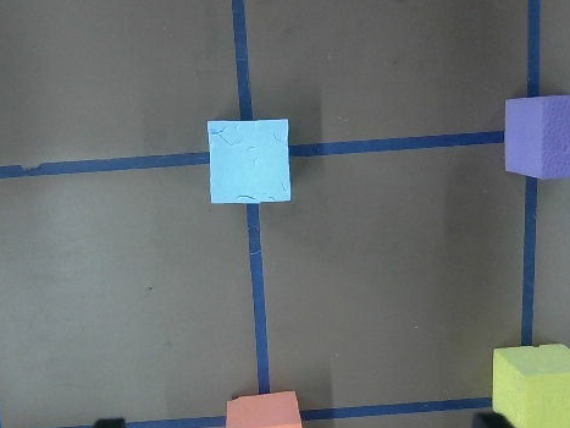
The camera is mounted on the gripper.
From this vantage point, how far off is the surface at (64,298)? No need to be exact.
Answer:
about 19 inches
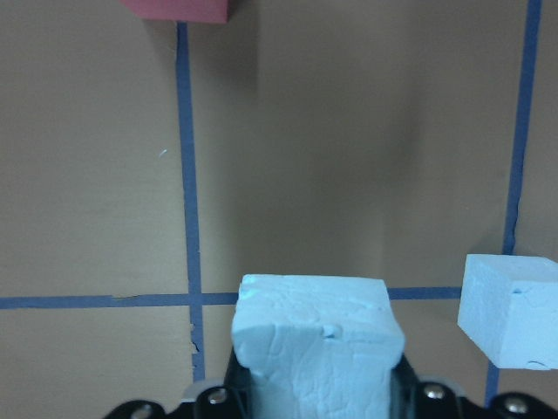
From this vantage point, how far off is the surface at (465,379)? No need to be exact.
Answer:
about 13 inches
